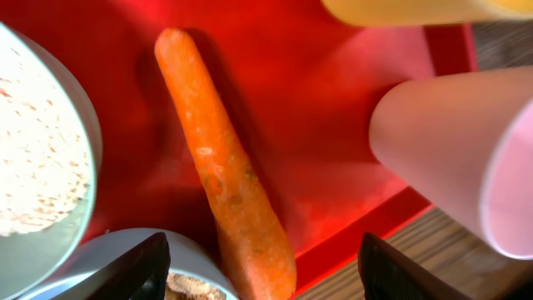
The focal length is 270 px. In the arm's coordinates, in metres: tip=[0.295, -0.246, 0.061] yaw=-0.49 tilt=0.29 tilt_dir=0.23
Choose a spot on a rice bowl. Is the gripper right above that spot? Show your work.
Rice bowl: pixel (33, 158)
Going straight down, the gripper lands at: (250, 206)
Error right in the image ≈ -0.096 m
Error up in the image ≈ 0.021 m
Image right, in the arm's axes = (cos(yaw), sin(yaw)) = (cos(-0.49), sin(-0.49)) = (0.882, -0.471)
Image up, in the arm's axes = (-sin(yaw), cos(yaw)) = (0.471, 0.882)
Move = error right * image right + error up * image up = -0.096 * (0.882, -0.471) + 0.021 * (0.471, 0.882) = (-0.075, 0.064) m
New position = tip + move = (0.295, -0.246) + (-0.075, 0.064) = (0.220, -0.182) m
Length of the move = sqrt((-0.075)^2 + 0.064^2) = 0.099 m
Lined up (within 0.02 m)? 0.099 >= 0.02, so no
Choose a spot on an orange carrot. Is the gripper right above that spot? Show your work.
Orange carrot: pixel (221, 167)
Going straight down, the gripper lands at: (250, 206)
Error right in the image ≈ -0.012 m
Error up in the image ≈ 0.018 m
Image right, in the arm's axes = (cos(yaw), sin(yaw)) = (cos(-0.49), sin(-0.49)) = (0.882, -0.471)
Image up, in the arm's axes = (-sin(yaw), cos(yaw)) = (0.471, 0.882)
Move = error right * image right + error up * image up = -0.012 * (0.882, -0.471) + 0.018 * (0.471, 0.882) = (-0.002, 0.022) m
New position = tip + move = (0.295, -0.246) + (-0.002, 0.022) = (0.293, -0.224) m
Length of the move = sqrt((-0.002)^2 + 0.022^2) = 0.022 m
Lined up (within 0.02 m)? 0.022 >= 0.02, so no
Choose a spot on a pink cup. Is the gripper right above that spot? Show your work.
Pink cup: pixel (449, 150)
Going straight down, the gripper lands at: (250, 206)
Error right in the image ≈ 0.069 m
Error up in the image ≈ 0.032 m
Image right, in the arm's axes = (cos(yaw), sin(yaw)) = (cos(-0.49), sin(-0.49)) = (0.882, -0.471)
Image up, in the arm's axes = (-sin(yaw), cos(yaw)) = (0.471, 0.882)
Move = error right * image right + error up * image up = 0.069 * (0.882, -0.471) + 0.032 * (0.471, 0.882) = (0.076, -0.004) m
New position = tip + move = (0.295, -0.246) + (0.076, -0.004) = (0.371, -0.250) m
Length of the move = sqrt(0.076^2 + (-0.004)^2) = 0.076 m
Lined up (within 0.02 m)? 0.076 >= 0.02, so no
